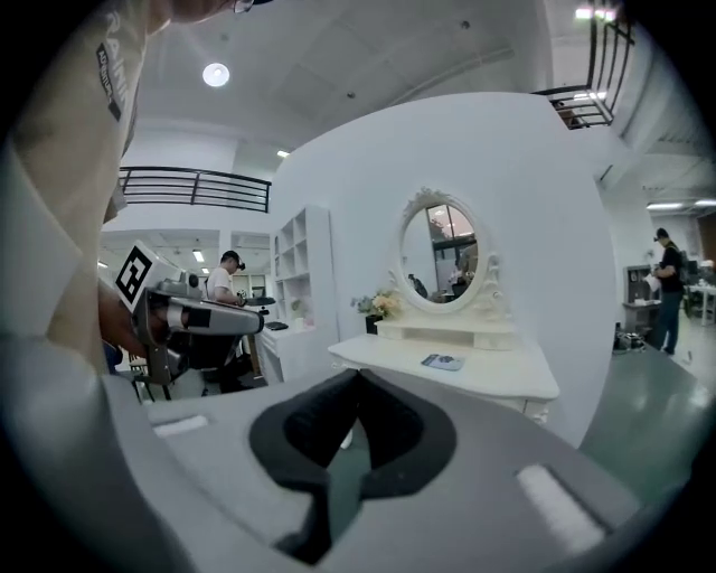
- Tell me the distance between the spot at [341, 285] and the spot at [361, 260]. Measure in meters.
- Estimated: 0.365 meters.
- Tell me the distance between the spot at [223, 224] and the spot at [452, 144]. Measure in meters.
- Estimated: 3.915 meters.
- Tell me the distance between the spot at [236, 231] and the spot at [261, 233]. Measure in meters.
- Estimated: 0.547 meters.
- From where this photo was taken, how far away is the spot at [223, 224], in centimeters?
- 280.4 centimeters.
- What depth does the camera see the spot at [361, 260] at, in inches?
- About 54.8 inches.
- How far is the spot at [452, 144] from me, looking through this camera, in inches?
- It's roughly 30.1 inches from the lens.
